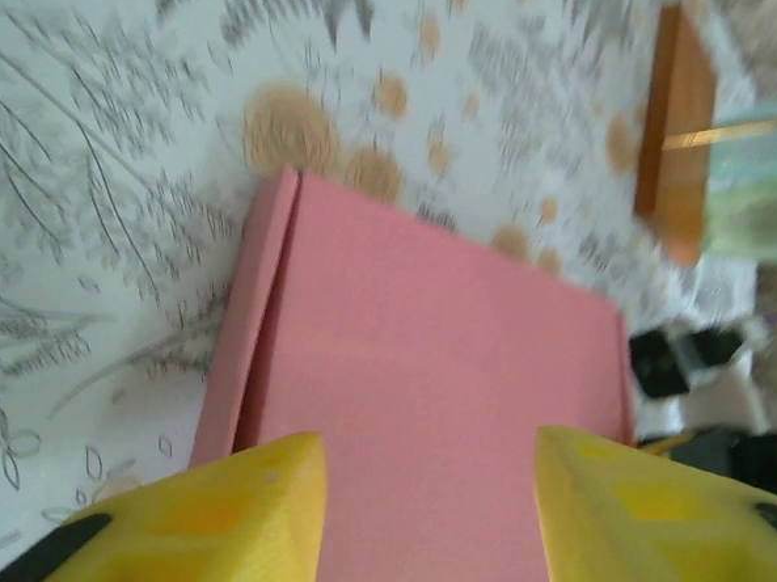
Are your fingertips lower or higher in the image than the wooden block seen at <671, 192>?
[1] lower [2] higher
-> [1] lower
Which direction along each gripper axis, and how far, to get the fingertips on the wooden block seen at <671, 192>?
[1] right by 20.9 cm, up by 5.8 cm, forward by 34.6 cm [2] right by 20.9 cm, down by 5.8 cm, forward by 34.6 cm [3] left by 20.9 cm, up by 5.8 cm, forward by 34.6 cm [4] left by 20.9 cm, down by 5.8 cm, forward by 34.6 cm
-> [2] right by 20.9 cm, down by 5.8 cm, forward by 34.6 cm
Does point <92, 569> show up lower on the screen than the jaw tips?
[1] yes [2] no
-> [1] yes
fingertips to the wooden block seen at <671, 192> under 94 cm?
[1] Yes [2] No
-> [1] Yes
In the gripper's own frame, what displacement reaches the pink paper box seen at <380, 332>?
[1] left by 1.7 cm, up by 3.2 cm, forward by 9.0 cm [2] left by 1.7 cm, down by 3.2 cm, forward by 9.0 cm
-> [2] left by 1.7 cm, down by 3.2 cm, forward by 9.0 cm
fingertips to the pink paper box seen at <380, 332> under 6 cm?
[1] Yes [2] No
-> [2] No
